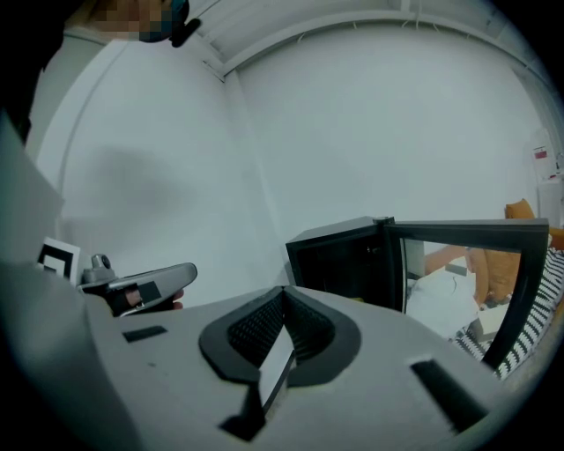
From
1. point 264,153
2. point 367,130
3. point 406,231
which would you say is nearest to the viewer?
point 406,231

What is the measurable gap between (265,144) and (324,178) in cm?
49.5

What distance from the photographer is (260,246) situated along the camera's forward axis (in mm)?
920

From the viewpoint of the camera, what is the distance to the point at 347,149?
692mm

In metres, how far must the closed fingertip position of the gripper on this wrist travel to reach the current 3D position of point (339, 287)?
0.767

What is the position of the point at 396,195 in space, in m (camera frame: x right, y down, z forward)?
(0.642, -0.161, 0.619)

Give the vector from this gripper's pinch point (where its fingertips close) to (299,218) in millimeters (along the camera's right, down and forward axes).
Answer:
(102, -91, 713)

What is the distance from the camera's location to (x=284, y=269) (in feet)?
2.830

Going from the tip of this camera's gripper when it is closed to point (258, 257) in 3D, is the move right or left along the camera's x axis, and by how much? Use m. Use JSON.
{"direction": "left", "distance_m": 0.166}

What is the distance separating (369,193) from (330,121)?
1.703 feet

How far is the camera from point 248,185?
926mm

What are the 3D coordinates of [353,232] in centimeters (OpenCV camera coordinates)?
(24.4, 2.8, 43.2)

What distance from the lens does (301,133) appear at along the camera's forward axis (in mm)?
779

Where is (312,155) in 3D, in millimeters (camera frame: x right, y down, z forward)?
(179, -430, 768)

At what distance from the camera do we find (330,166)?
0.737m

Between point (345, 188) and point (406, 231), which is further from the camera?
point (345, 188)

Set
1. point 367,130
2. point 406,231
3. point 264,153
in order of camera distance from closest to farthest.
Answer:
point 406,231, point 367,130, point 264,153

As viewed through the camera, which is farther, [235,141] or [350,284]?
[235,141]

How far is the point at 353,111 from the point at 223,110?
1074 mm

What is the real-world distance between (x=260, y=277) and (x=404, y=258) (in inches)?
31.01

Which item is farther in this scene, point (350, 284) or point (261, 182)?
point (261, 182)

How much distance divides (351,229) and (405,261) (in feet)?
0.681

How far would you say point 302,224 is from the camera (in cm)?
81.5

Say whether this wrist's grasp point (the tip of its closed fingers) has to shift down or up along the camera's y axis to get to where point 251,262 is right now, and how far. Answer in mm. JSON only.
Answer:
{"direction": "down", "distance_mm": 197}

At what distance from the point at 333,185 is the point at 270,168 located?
0.435 meters

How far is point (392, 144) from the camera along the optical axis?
589 millimetres

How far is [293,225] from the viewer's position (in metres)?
0.833
